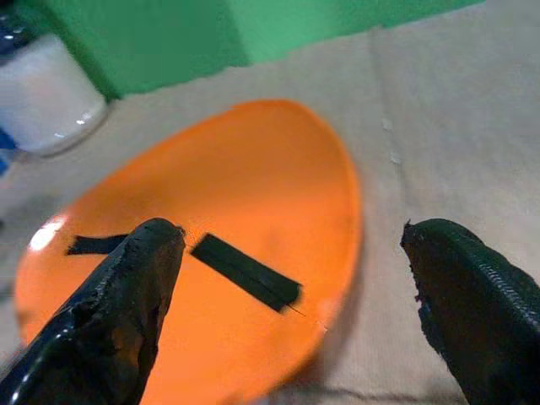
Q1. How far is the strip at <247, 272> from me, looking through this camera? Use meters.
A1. I'd estimate 0.196 m.

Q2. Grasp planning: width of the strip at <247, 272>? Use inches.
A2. 0.7 in

